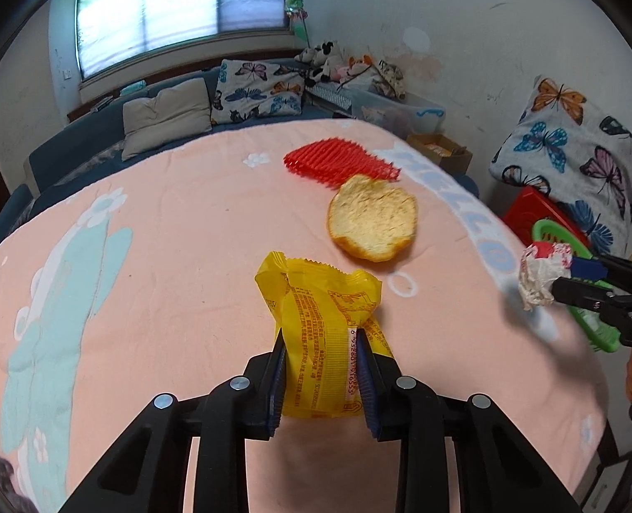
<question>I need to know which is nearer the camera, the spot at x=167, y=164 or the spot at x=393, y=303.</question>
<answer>the spot at x=393, y=303</answer>
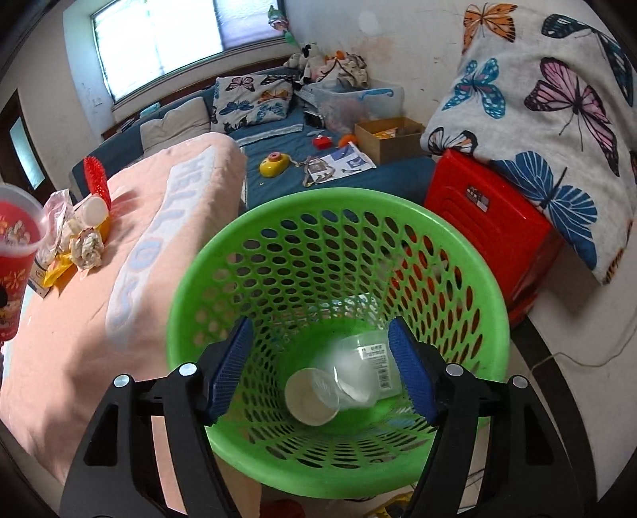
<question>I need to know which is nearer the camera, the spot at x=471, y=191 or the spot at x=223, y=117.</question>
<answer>the spot at x=471, y=191</answer>
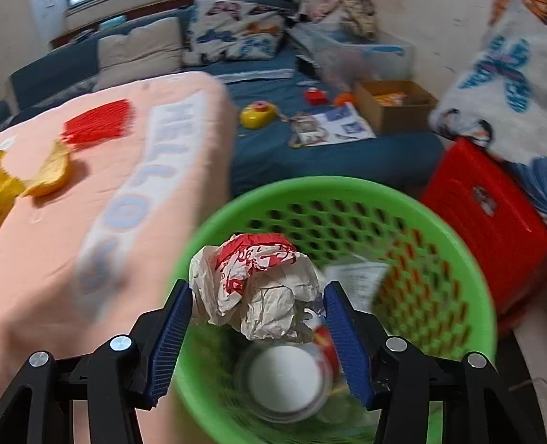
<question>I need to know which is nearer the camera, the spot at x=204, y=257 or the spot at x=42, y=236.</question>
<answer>the spot at x=204, y=257</answer>
